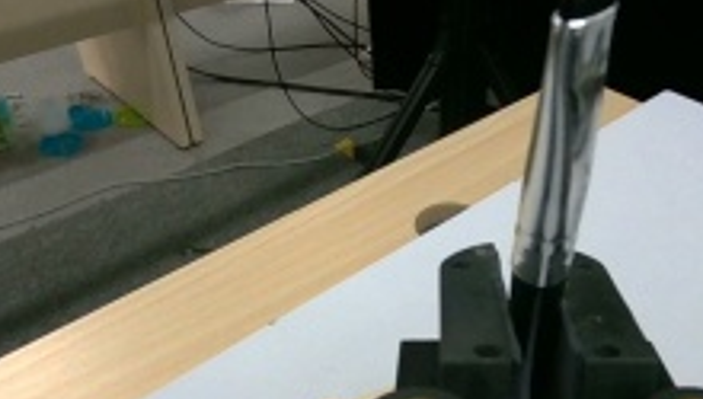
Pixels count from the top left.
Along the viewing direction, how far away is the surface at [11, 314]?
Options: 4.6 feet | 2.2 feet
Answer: 4.6 feet
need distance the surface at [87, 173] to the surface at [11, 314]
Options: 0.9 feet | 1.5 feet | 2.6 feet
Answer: 1.5 feet
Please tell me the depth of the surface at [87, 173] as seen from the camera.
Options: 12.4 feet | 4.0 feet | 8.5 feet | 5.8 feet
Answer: 5.8 feet
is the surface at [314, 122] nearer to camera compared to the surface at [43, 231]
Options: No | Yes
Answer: No
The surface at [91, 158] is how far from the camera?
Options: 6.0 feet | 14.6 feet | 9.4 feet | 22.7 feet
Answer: 6.0 feet
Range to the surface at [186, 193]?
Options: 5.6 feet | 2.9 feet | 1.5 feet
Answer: 5.6 feet
